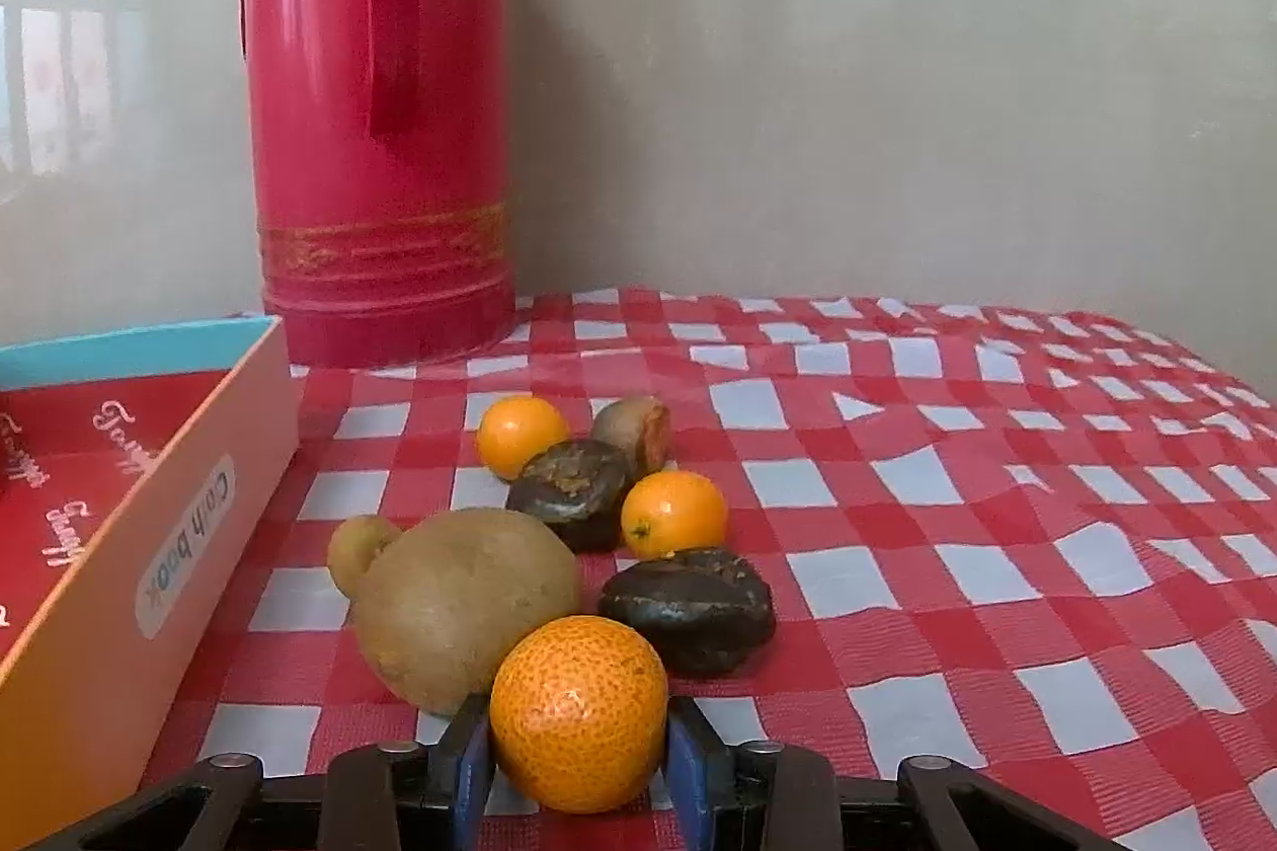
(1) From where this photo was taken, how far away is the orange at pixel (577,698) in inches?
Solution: 5.1in.
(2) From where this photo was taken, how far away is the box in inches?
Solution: 9.4in.
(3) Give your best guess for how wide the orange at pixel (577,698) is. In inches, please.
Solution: 1.3in.
